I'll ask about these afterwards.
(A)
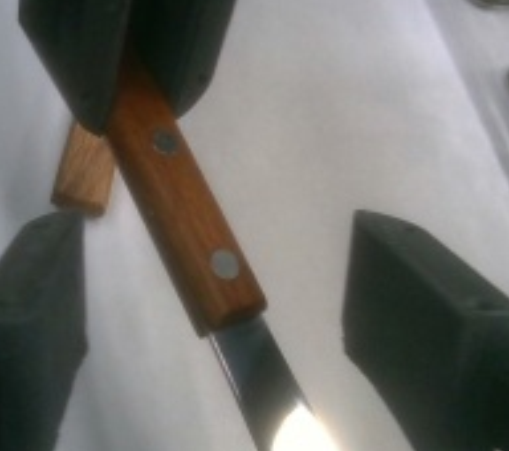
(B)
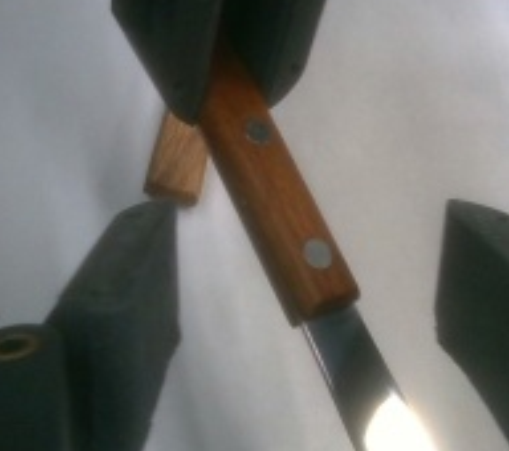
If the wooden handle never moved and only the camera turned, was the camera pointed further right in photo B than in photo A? no
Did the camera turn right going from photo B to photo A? yes
